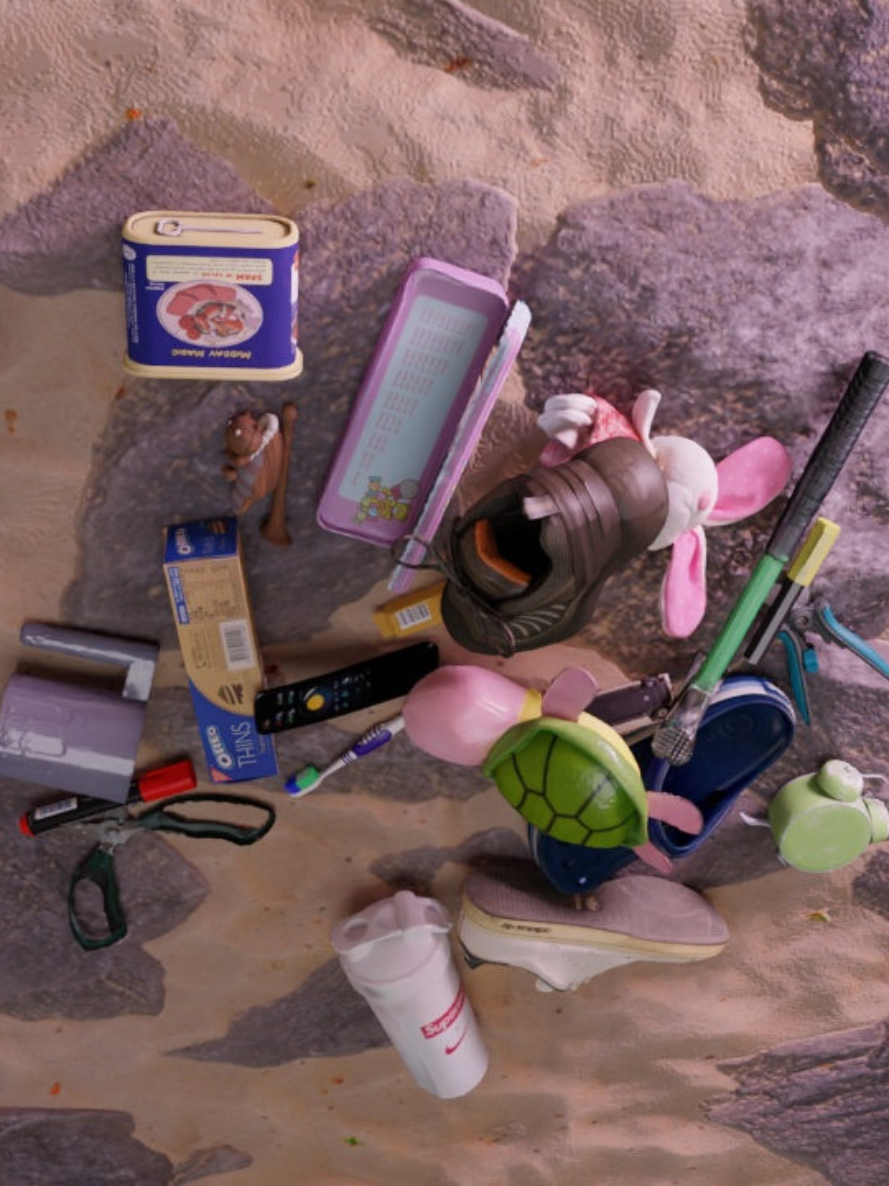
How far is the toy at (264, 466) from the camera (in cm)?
105.6
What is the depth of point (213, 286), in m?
0.943
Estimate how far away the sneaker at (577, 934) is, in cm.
130.1
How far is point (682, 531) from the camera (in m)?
1.014
